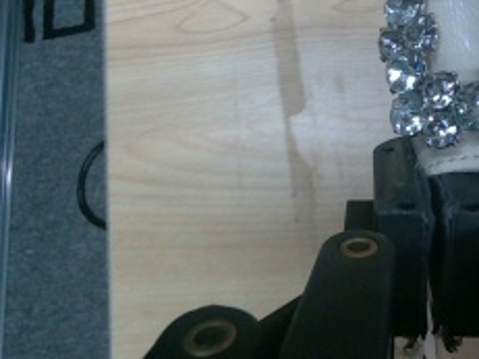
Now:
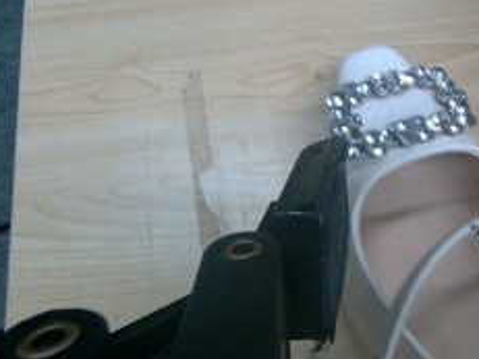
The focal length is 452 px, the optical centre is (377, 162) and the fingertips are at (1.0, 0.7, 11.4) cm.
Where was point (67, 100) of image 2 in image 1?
[152, 30]
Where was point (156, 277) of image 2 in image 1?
[249, 230]
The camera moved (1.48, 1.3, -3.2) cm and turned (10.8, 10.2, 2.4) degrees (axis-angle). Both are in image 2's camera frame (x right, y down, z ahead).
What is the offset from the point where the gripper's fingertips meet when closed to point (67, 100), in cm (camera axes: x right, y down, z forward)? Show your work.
In image 1: (152, 30)
Lens distortion: small
Corrected for the turn = (152, 30) rotated by (-10.8, -10.2, -2.4) degrees = (47, 121)
Disparity in y = 121 − 100 = 21 px
Pixels from centre = 121 − 162 = -41 px
Depth = (focal length × move down − pixels from centre × move ahead) ÷ disparity = (452 × 1.3 − (-41) × (-3.2)) ÷ 21 = (587.6 − 131.2) ÷ 21 = 456.4 ÷ 21 = 21.7 cm
Right of the camera = (x − centre x) × depth ÷ focal length = (67 − 377) × 21.7 ÷ 452 = -14.9 cm
Down from the camera = (y − centre y) × depth ÷ focal length = (100 − 162) × 21.7 ÷ 452 = -3.0 cm
From the fingertips = (right, down, depth) − fingertips = (-14.9, -3.0, 21.7) − (1.0, 0.7, 11.4) = (-15.9, -3.7, 10.3) cm
Would the fingertips close on that exact spot? no
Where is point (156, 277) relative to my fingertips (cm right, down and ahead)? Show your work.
In image 1: (249, 230)
Lens distortion: small
Corrected for the turn = (249, 230) rotated by (-10.8, -10.2, -2.4) degrees = (152, 337)
Disparity in y = 337 − 277 = 60 px
Pixels from centre = 337 − 162 = 175 px
Depth = (focal length × move down − pixels from centre × move ahead) ÷ disparity = (452 × 1.3 − 175 × (-3.2)) ÷ 60 = (587.6 − (-560)) ÷ 60 = 1147.6 ÷ 60 = 19.1 cm
Right of the camera = (x − centre x) × depth ÷ focal length = (156 − 377) × 19.1 ÷ 452 = -9.3 cm
Down from the camera = (y − centre y) × depth ÷ focal length = (277 − 162) × 19.1 ÷ 452 = 4.9 cm
From the fingertips = (right, down, depth) − fingertips = (-9.3, 4.9, 19.1) − (1.0, 0.7, 11.4) = (-10.3, 4.2, 7.7) cm
Would the fingertips close on that exact spot? no
